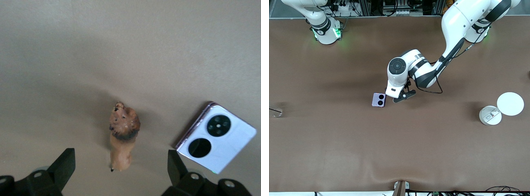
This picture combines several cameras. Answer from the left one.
I want to know how far the lion statue @ (122, 139) is from the camera. (Unit: centimeters)
15.6 centimeters
Which sits closer to the camera, the spot at pixel (101, 185) or the spot at pixel (95, 41), in this frame?
The spot at pixel (95, 41)
What distance is there between the spot at pixel (88, 144) and the lion statue @ (122, 139), in centimeters?
10.2 centimeters
Between the spot at pixel (228, 29) and the spot at pixel (88, 144), how much farther out is the latter, in centimeters?
5.1 centimeters
Estimate the true distance between the spot at pixel (171, 88) and the spot at pixel (101, 185). (Unit: centimeters)
19.3 centimeters
What's the depth to the spot at pixel (44, 92), in centimeters?
21.7 centimeters
Estimate how far from the lens the spot at pixel (171, 88) is. (Unit: centimeters)
20.8 centimeters
